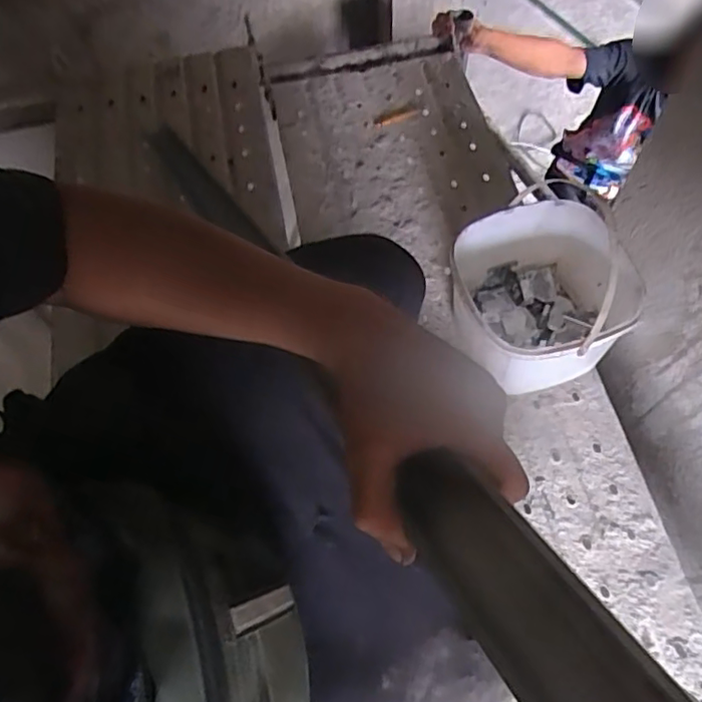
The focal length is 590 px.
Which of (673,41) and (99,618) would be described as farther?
(673,41)

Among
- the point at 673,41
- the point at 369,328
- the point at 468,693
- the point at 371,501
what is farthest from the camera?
the point at 673,41

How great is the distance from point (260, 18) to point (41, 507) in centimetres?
143.0

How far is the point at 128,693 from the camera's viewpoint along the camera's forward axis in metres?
0.356

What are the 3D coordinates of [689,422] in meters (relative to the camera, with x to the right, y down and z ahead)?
(0.577, 0.122, 1.014)

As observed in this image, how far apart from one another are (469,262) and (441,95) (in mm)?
511

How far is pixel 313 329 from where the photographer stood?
341 millimetres

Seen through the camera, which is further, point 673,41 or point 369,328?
point 673,41

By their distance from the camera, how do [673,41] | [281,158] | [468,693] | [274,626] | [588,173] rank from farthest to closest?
[588,173], [673,41], [281,158], [468,693], [274,626]

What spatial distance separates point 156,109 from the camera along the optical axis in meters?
1.160

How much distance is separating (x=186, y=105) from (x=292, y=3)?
485 millimetres

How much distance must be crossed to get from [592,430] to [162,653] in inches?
26.63

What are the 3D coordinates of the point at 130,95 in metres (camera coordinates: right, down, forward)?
(-0.438, -0.508, 1.182)

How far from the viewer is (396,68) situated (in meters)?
1.221

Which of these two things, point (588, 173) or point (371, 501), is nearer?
point (371, 501)

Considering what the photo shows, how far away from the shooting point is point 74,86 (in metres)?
1.198

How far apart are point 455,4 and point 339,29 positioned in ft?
0.949

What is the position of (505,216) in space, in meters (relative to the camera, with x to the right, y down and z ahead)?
(0.218, -0.190, 0.836)

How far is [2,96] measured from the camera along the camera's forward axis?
119.6 centimetres

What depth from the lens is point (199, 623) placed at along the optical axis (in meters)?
0.386

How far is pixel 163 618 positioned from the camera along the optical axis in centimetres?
38.0

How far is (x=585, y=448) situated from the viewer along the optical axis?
2.783 feet

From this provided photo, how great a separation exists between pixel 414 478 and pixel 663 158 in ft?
2.586
